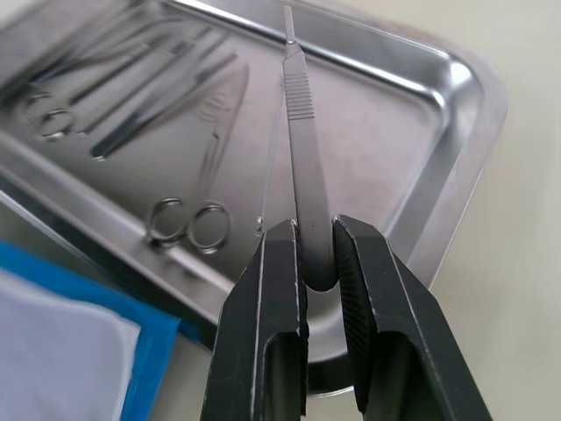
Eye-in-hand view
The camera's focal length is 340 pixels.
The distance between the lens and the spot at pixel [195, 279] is 0.16 m.
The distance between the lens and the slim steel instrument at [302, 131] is 0.11 m.
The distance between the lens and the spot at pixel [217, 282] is 0.16 m.
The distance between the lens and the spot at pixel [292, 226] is 0.09 m.
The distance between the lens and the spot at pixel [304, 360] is 0.06 m.
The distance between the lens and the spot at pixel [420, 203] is 0.16 m.
